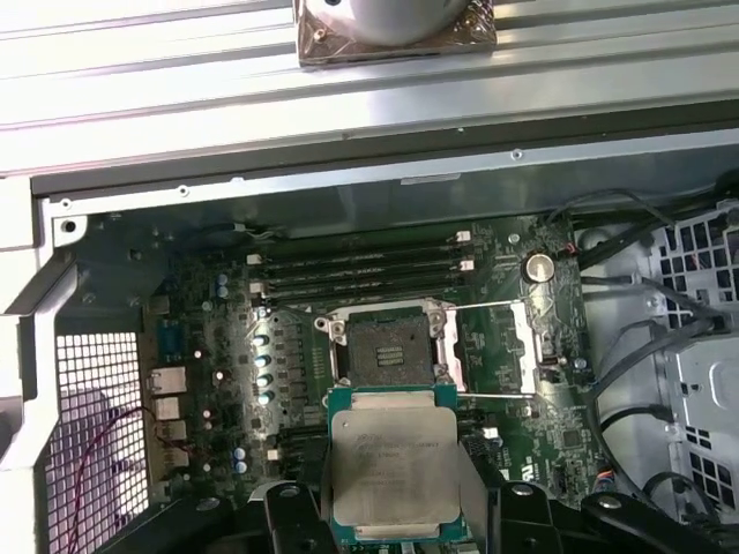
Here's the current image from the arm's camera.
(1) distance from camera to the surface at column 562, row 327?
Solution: 0.33m
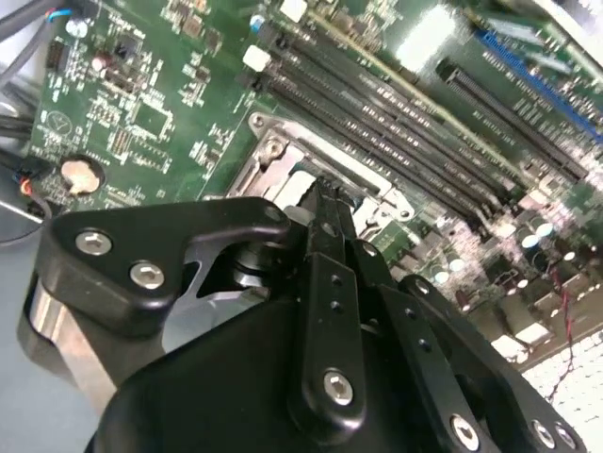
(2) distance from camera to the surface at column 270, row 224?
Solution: 0.10m
